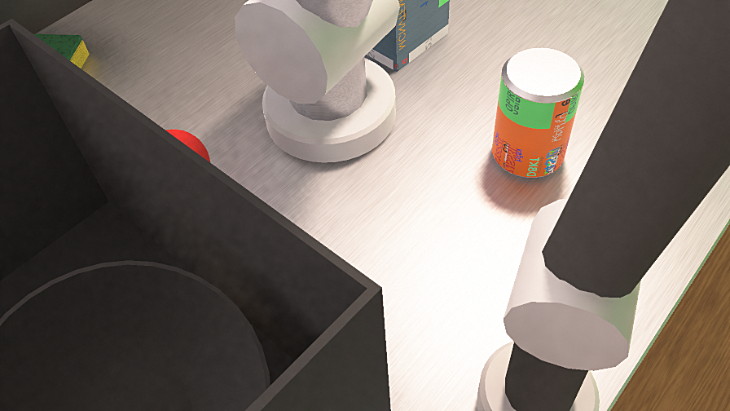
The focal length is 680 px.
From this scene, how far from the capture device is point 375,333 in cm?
38.1

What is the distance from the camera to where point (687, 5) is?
22.6 centimetres

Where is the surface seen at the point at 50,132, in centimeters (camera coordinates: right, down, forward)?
(-27.7, -6.4, 59.6)

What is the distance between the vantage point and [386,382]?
44.4cm

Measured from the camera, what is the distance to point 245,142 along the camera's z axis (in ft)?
2.409

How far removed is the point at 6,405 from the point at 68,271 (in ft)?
0.739

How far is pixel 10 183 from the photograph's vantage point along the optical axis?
0.591 m

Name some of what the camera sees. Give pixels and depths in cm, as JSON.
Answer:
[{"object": "can", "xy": [536, 111], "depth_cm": 60.5}]

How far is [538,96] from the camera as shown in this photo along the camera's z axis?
0.596m

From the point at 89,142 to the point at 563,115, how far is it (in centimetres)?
42.0

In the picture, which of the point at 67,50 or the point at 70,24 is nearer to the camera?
the point at 67,50

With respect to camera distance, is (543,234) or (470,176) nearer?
(543,234)

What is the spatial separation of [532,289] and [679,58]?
15.9cm

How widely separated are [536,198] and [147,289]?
15.00 inches

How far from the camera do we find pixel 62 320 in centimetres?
45.2

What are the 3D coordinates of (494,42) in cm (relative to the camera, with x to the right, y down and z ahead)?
(15.7, -19.6, 81.5)

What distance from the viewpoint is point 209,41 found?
0.848m

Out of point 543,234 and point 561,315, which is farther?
point 543,234
